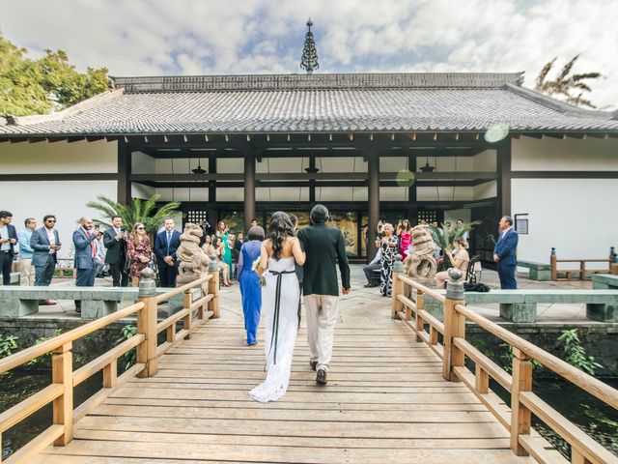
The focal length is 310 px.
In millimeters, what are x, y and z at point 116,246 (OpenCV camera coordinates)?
(-3968, 308, 6402)

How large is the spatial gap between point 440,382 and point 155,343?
10.8 feet

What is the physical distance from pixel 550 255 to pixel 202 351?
402 inches

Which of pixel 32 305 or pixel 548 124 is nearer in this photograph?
pixel 32 305

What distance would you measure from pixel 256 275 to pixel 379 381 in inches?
79.3

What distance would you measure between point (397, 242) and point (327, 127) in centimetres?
405

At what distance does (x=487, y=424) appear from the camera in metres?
2.72

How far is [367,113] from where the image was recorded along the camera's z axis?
11516 millimetres

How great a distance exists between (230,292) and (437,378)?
17.5ft

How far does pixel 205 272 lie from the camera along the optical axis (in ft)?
20.6

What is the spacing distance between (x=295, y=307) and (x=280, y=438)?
1172 mm

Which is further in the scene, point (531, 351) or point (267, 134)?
point (267, 134)

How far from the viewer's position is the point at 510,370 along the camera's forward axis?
520cm

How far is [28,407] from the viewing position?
6.96 feet

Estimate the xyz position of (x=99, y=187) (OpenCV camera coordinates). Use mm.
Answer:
(-6757, -1451, 10047)

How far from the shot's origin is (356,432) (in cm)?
264

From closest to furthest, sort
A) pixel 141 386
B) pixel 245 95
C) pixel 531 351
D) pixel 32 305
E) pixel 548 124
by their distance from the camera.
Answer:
pixel 531 351 → pixel 141 386 → pixel 32 305 → pixel 548 124 → pixel 245 95

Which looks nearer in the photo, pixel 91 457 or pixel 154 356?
pixel 91 457

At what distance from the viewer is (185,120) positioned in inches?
429

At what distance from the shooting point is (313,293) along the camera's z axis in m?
3.39

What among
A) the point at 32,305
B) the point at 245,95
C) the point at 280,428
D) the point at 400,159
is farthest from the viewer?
the point at 245,95

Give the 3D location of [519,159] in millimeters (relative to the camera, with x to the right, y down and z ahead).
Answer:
(6598, -2260, 9766)

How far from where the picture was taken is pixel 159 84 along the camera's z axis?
15.2 metres
